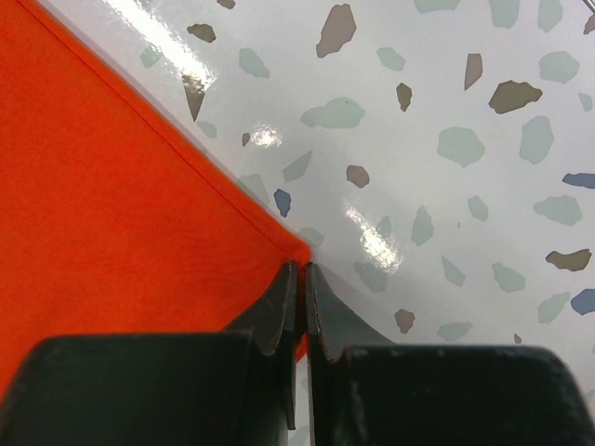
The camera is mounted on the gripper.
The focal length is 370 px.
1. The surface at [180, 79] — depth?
0.140 m or so.
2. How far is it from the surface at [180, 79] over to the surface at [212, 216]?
Straight line: 0.054 m.
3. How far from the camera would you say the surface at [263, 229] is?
Depth: 0.149 m.
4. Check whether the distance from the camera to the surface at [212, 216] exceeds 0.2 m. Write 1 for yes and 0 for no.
0
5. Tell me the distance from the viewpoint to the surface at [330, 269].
Roughly 0.155 m.
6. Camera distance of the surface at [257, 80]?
It's about 0.141 m away.
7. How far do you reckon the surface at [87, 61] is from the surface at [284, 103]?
My estimate is 0.076 m.
